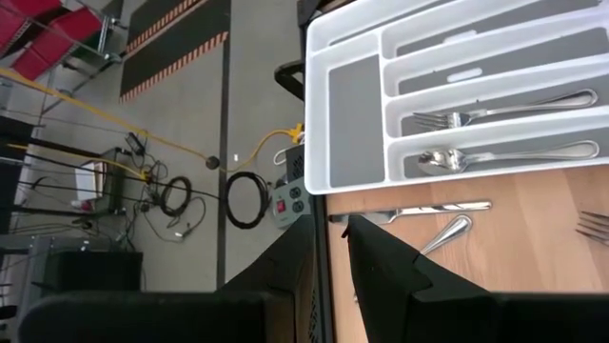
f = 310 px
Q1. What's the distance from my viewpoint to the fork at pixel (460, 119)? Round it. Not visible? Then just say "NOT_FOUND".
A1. 0.4 m

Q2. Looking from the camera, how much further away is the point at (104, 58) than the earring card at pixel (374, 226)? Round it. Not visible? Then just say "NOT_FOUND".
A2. NOT_FOUND

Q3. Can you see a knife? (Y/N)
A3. Y

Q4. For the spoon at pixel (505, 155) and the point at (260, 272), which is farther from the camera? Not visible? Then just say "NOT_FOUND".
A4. the spoon at pixel (505, 155)

